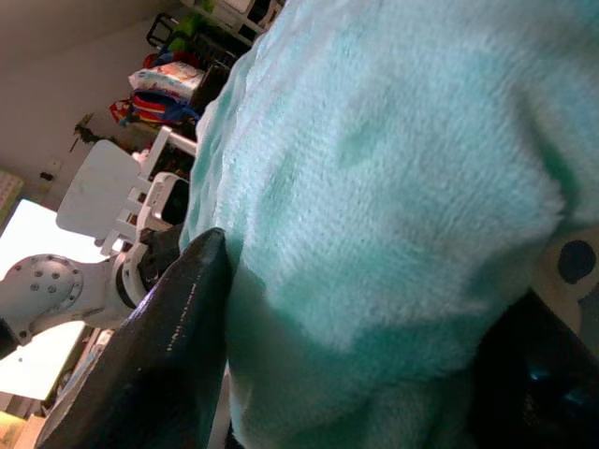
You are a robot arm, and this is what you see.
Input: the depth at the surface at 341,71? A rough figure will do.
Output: The camera is 7cm from the surface at 341,71.
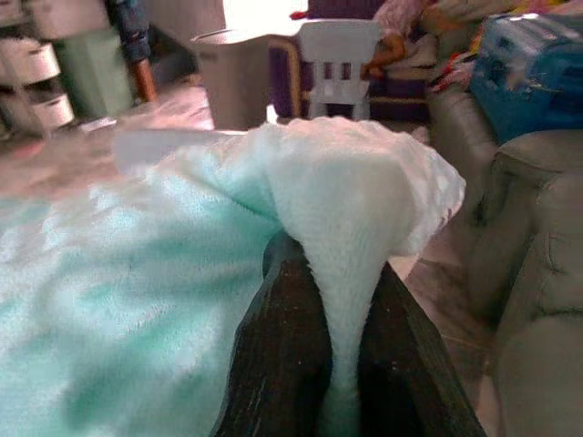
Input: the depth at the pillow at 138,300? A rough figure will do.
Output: The camera is 10cm from the pillow at 138,300.
